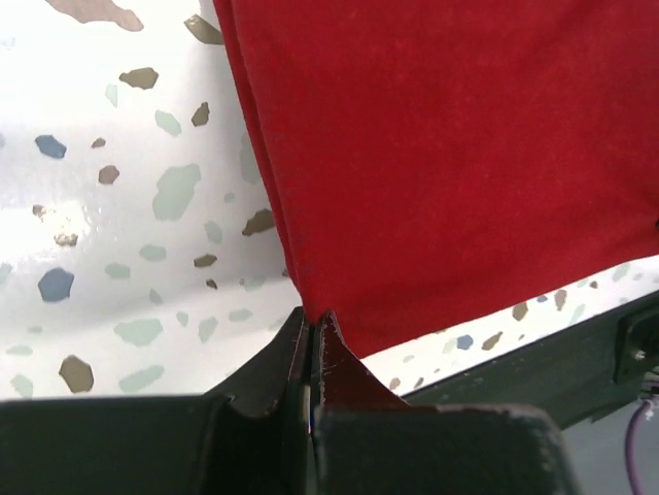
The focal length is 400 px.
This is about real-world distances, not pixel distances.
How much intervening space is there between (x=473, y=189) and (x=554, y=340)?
18.0 centimetres

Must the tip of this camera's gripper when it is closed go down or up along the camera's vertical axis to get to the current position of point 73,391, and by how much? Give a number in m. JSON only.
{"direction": "down", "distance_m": 0.041}

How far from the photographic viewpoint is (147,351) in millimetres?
191

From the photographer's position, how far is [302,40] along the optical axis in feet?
0.520

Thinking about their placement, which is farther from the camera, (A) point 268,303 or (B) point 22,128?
(A) point 268,303

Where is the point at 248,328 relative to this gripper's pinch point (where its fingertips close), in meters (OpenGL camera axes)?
(-0.037, -0.016, -0.060)

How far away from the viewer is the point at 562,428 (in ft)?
1.188

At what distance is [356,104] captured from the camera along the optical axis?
0.571 ft

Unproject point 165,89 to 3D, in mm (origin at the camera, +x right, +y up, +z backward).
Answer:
(-67, 63, -156)

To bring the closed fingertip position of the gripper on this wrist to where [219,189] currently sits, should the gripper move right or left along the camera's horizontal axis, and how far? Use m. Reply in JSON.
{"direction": "left", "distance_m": 0.043}

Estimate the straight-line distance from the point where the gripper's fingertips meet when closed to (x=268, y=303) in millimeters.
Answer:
65

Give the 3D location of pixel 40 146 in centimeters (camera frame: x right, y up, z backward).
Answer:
(-10.9, 3.8, -14.7)

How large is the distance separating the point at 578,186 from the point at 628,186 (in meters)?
0.038

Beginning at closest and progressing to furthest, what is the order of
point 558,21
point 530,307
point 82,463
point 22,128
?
point 82,463, point 22,128, point 558,21, point 530,307

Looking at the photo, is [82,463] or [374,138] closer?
[82,463]

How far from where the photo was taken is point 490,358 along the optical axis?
29.5 cm

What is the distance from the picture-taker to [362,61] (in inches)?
6.62

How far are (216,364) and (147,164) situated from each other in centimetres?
10.6

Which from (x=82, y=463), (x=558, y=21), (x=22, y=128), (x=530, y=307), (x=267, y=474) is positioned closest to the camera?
(x=82, y=463)

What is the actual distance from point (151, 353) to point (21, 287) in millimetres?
61

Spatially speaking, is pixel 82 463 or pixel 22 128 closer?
pixel 82 463

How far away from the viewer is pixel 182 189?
0.172 metres

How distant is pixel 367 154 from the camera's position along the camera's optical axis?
0.184 m

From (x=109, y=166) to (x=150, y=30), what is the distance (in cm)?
5.4

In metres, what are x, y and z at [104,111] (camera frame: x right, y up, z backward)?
(-0.088, 0.053, -0.151)

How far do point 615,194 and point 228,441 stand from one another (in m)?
0.278

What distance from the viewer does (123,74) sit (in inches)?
5.87
